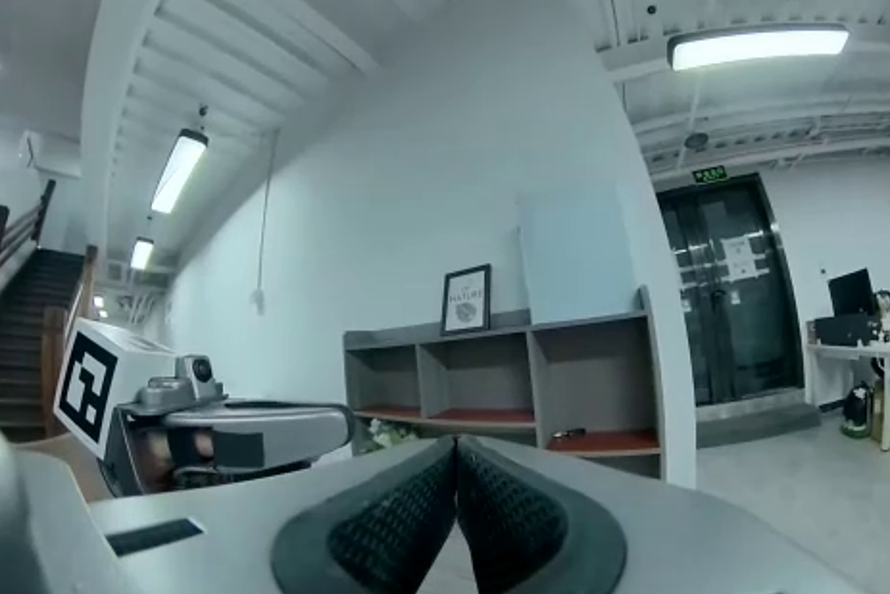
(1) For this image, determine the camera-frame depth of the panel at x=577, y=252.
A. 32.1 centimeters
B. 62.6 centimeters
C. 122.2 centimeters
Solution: B
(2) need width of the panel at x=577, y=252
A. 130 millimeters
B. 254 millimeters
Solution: B
